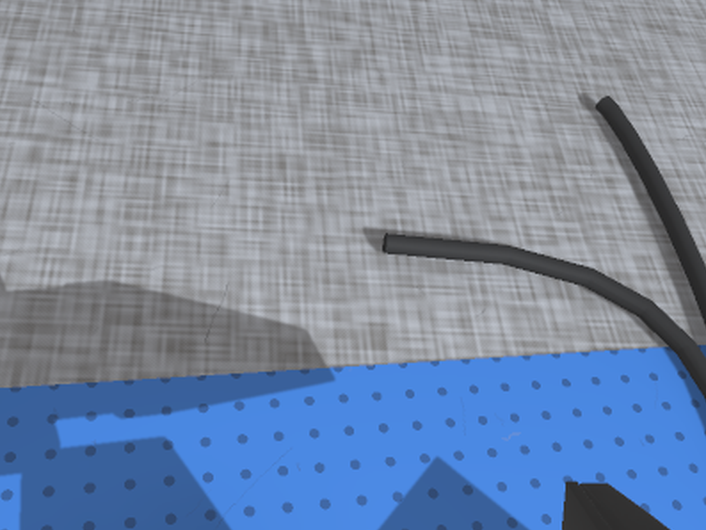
the surface at 20,502 camera depth: 16.2 cm
camera-to-surface at 57,379 distance: 18.3 cm
lens-to-surface at 210,424 distance: 18.3 cm
